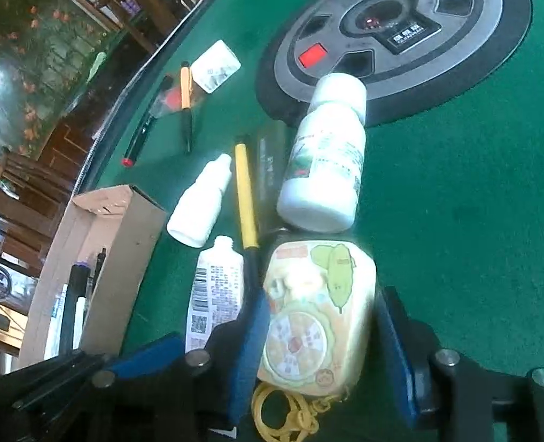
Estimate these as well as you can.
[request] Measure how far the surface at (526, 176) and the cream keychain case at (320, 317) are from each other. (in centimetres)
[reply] 10.1
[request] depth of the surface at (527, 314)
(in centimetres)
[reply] 8.6
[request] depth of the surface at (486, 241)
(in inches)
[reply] 4.2
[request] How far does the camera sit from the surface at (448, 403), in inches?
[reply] 2.3
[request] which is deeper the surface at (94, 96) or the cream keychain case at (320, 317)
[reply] surface at (94, 96)
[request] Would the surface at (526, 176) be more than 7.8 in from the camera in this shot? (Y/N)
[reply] N.
